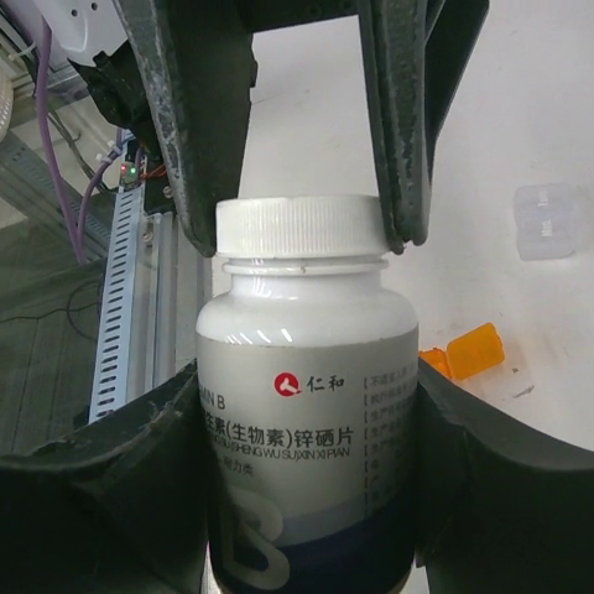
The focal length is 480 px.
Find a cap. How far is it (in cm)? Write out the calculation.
Location: (302, 225)
Edge pixels: (216, 230), (381, 224)
Apparent span = √((381 − 216)² + (230 − 224)²) = 165 px
Physical span ≈ 3.4 cm
Depth = focal length × physical span ÷ apparent span = 480 × 3.4 ÷ 165 = 9.9 cm
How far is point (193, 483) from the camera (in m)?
0.10
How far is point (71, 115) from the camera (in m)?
0.73
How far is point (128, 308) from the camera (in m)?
0.48
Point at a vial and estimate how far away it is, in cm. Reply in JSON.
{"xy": [307, 353], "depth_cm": 8.9}
